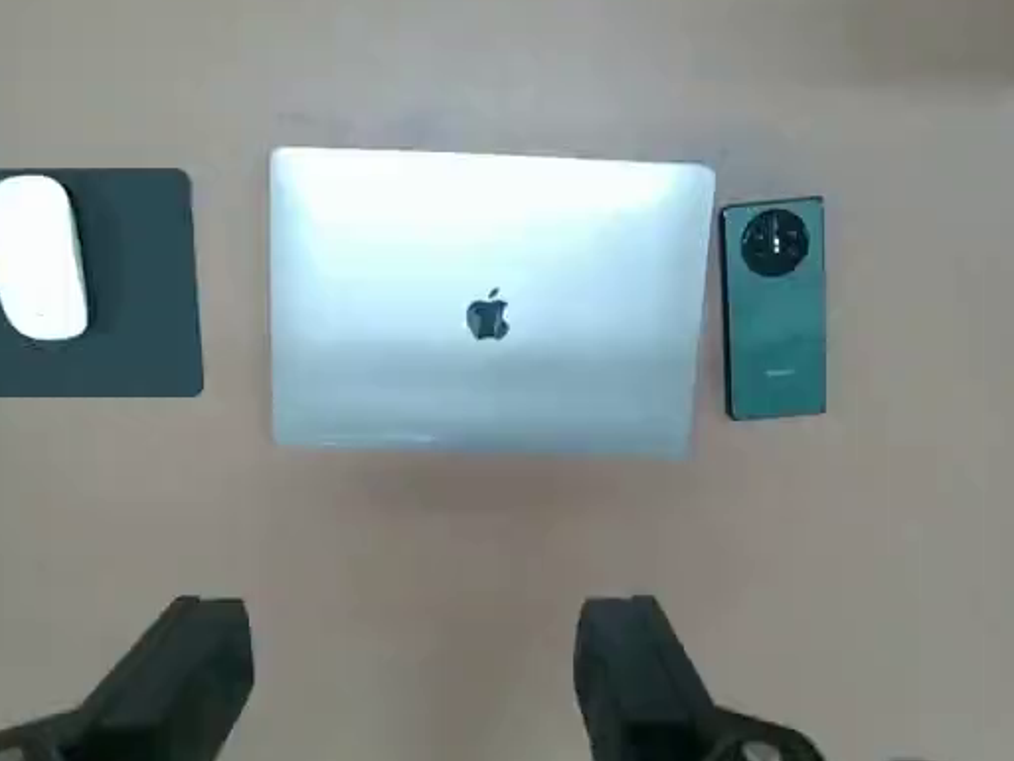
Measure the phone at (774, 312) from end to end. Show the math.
True size ≈ 15.4 cm
Edge pixels: (771, 203), (777, 416)
Size in pixels = √((777 - 771)² + (416 - 203)²) = 213 px
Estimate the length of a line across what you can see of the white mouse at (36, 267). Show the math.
True size ≈ 11.1 cm
Edge pixels: (23, 177), (47, 339)
Size in pixels = √((47 - 23)² + (339 - 177)²) = 164 px
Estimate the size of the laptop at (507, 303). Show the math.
True size ≈ 30.6 cm
Edge pixels: (271, 297), (702, 309)
Size in pixels = √((702 - 271)² + (309 - 297)²) = 431 px
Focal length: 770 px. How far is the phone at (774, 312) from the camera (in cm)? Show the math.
Distance = focal length · true size / size in pixels = 770 · 15.4 / 213 = 55.7 cm
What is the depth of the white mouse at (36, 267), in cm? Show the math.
Distance = focal length · true size / size in pixels = 770 · 11.1 / 164 = 52.1 cm
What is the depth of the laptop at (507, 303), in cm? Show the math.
Distance = focal length · true size / size in pixels = 770 · 30.6 / 431 = 54.7 cm
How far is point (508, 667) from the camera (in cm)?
60.8
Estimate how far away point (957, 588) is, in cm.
59.7
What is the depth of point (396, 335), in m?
0.548
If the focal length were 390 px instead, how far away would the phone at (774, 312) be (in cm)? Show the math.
Distance = focal length · true size / size in pixels = 390 · 15.4 / 213 = 28.2 cm
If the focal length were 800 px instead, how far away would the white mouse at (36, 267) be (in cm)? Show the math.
Distance = focal length · true size / size in pixels = 800 · 11.1 / 164 = 54.1 cm
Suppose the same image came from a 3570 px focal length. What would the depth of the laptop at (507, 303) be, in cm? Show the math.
Distance = focal length · true size / size in pixels = 3570 · 30.6 / 431 = 253.5 cm
